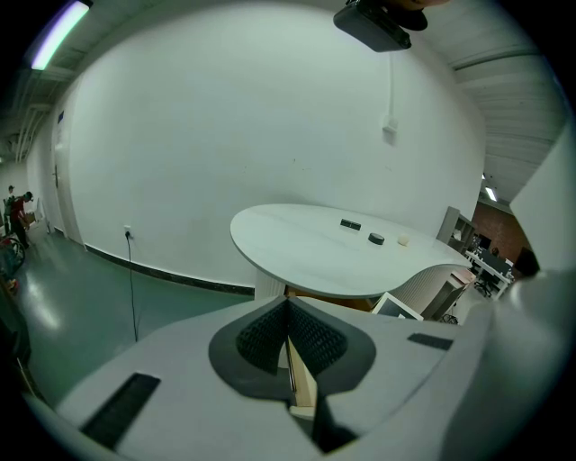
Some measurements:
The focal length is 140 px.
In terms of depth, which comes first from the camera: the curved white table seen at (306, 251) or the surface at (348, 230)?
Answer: The curved white table seen at (306, 251)
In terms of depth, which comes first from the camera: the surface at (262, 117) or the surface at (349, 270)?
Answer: The surface at (349, 270)
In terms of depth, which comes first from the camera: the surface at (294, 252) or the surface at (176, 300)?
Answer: The surface at (294, 252)
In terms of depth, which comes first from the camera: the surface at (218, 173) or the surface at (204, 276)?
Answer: The surface at (218, 173)
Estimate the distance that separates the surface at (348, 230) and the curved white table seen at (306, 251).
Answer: Approx. 23.5 centimetres
